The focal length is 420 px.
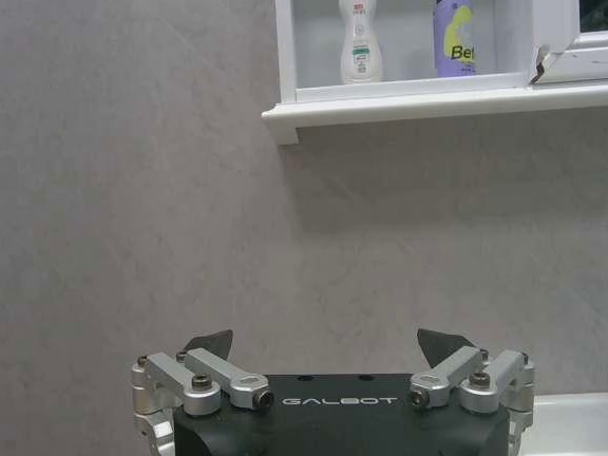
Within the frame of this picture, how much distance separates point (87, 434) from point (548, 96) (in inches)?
28.93

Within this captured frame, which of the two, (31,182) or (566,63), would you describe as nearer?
(566,63)

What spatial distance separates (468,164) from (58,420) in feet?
2.232

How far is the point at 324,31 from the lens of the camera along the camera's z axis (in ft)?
1.872

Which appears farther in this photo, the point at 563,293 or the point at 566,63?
the point at 563,293

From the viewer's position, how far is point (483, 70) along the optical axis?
1.803 ft

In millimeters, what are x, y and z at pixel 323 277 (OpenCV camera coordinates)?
(27, 68, 573)

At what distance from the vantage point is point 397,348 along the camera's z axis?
0.570 meters

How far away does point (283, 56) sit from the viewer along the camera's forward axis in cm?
47.9

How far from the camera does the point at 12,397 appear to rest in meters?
0.584

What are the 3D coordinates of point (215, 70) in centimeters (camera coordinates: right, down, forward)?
(-12.1, -21.5, 57.5)

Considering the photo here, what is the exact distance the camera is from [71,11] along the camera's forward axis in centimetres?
57.8

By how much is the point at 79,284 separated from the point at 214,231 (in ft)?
0.676

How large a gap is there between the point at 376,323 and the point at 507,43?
1.293 feet

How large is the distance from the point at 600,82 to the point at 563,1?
9.5 centimetres

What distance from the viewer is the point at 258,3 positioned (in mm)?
573

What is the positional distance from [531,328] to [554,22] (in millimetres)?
377

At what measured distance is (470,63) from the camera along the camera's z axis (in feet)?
1.519

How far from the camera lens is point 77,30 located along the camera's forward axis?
0.578 m

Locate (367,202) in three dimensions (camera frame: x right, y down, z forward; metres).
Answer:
(0.087, -0.035, 0.569)

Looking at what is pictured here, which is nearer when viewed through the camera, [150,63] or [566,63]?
[566,63]
